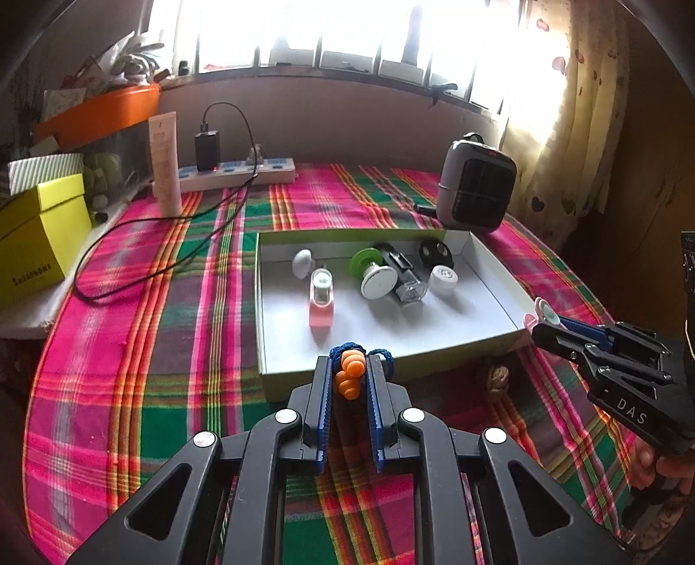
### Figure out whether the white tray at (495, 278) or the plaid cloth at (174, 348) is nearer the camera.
The plaid cloth is in front.

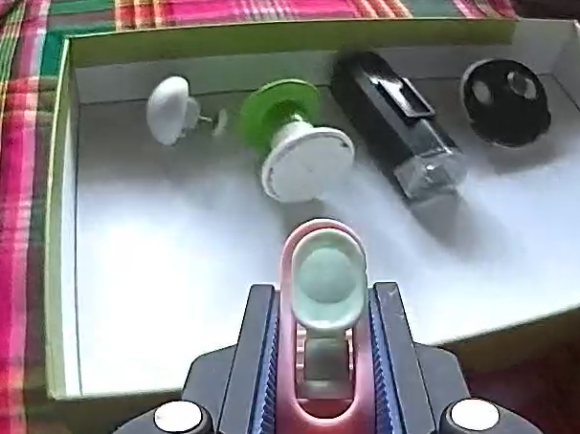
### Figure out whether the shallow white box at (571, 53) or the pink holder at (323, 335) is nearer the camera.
The pink holder is in front.

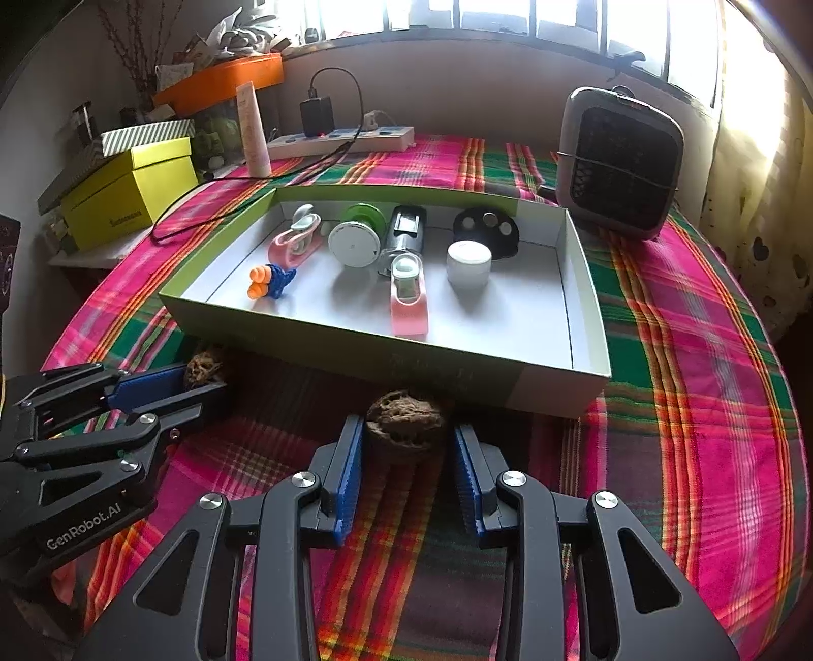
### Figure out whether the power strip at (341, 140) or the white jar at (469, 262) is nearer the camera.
The white jar is in front.

